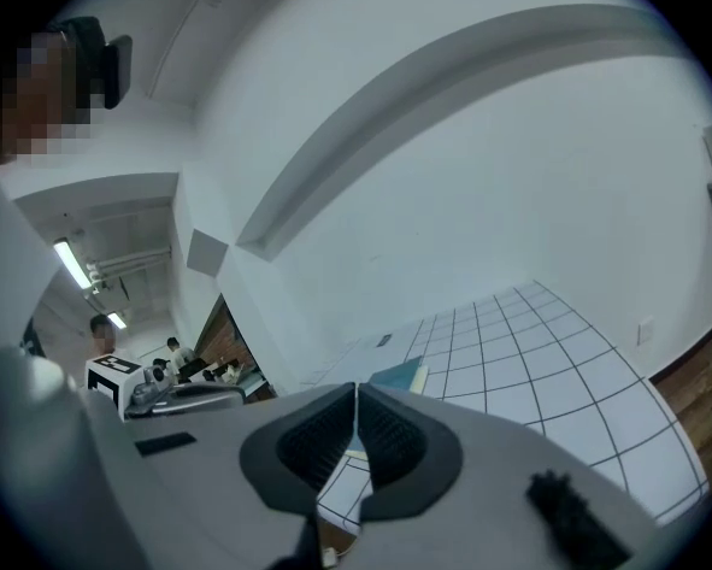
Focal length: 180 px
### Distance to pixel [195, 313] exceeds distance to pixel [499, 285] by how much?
Approximately 51.8 in

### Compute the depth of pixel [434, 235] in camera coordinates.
Approximately 21.2 in

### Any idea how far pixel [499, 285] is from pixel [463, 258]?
Approximately 5.6 in

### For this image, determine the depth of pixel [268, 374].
Approximately 39.8 in

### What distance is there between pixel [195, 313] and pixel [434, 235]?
Approximately 102.1 in

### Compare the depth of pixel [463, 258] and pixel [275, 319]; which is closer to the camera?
Pixel [463, 258]

